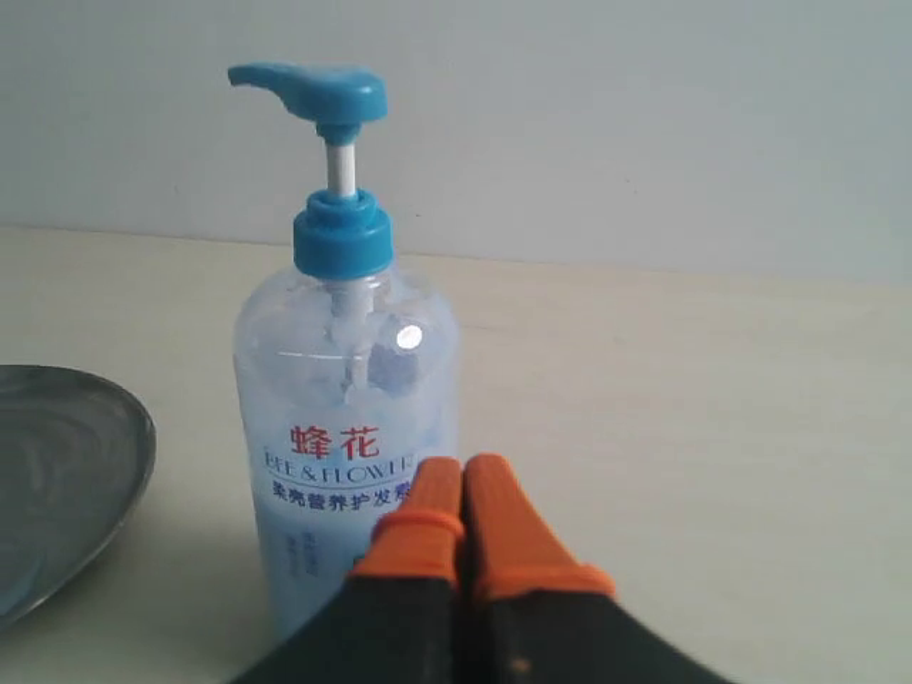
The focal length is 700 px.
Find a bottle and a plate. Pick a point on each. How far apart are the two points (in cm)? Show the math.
Bottle: at (346, 345), depth: about 24.6 cm
Plate: at (77, 435), depth: about 47.3 cm
Offset in the image plane: about 22.4 cm
Depth offset = 47.3 - 24.6 = 22.7 cm
Straight-line distance = sqrt(offset in the image plane^2 + depth offset^2) = sqrt(22.4^2 + 22.7^2) = 31.9 cm
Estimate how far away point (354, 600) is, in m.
0.076
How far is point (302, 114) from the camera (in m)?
0.226
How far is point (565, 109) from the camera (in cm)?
62.6
